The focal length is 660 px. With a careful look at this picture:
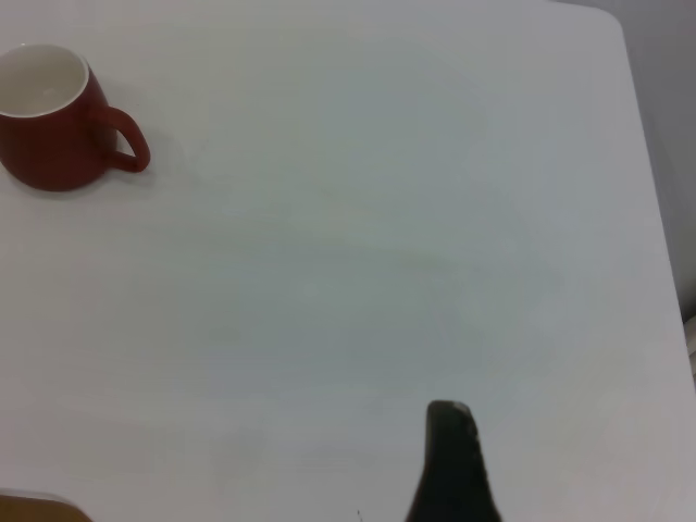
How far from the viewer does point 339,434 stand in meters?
0.469

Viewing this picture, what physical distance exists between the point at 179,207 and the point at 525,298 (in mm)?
295

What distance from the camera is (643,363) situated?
516 mm

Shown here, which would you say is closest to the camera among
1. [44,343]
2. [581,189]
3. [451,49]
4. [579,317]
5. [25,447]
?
[25,447]

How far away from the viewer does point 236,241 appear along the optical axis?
544 mm

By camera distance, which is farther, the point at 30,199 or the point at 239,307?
the point at 30,199

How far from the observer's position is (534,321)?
20.78 inches

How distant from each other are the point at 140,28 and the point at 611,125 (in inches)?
18.48

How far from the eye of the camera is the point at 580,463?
473mm

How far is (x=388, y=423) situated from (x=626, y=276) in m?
0.242

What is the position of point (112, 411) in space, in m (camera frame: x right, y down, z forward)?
(-0.160, 0.101, 0.465)

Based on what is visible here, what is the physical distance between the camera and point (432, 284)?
1.764ft

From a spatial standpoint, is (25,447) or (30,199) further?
(30,199)

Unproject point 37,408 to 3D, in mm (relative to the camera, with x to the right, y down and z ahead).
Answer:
(-211, 98, 463)

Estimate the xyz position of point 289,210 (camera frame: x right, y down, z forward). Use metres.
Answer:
(-0.045, -0.048, 0.564)

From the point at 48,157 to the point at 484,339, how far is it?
1.195 feet

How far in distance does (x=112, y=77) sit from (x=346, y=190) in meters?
0.249

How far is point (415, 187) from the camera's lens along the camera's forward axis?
1.925ft

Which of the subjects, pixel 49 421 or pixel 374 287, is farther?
pixel 374 287

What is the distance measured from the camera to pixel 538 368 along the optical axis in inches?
19.99

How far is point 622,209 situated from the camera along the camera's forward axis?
0.592 meters

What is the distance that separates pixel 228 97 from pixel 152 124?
0.247ft

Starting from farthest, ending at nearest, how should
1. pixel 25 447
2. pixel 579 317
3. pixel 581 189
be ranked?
1. pixel 581 189
2. pixel 579 317
3. pixel 25 447
